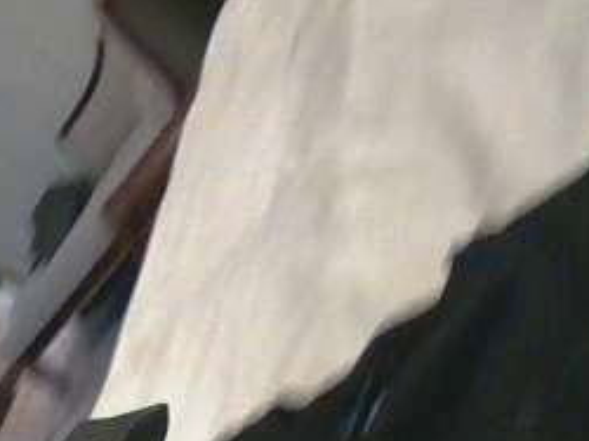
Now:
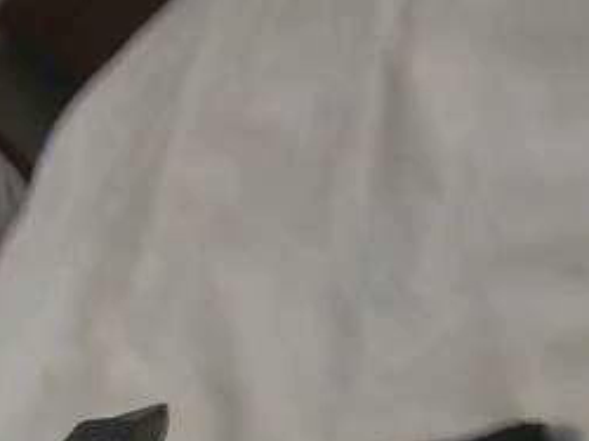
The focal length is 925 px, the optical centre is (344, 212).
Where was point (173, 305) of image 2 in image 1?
[395, 98]
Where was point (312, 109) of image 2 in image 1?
out of view
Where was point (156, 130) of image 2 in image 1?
out of view
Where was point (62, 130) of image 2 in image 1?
[222, 17]
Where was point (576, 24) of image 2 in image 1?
out of view
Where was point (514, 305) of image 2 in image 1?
out of view
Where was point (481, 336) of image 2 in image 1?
out of view
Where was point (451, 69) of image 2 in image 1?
out of view
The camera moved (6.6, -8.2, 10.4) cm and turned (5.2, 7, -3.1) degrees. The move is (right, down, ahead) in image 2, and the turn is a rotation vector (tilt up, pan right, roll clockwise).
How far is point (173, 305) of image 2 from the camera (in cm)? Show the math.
In image 1: (395, 98)
Lens distortion: small
Corrected for the turn = (395, 98) rotated by (-5.2, -7, 3.1) degrees = (286, 182)
Parallax in y = 182 - 305 = -123 px
Pixels from centre = 182 - 212 = -30 px
Depth = (focal length · move down - pixels from centre · move ahead) / parallax = (925 · (-8.2) - (-30) · 10.4) / (-123) = (-7585 - (-312)) / (-123) = -7273 / (-123) = 59.1 cm
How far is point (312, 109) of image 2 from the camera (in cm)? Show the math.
In image 1: out of view, so can't triangulate
Depth by eye ≈ 62.8 cm
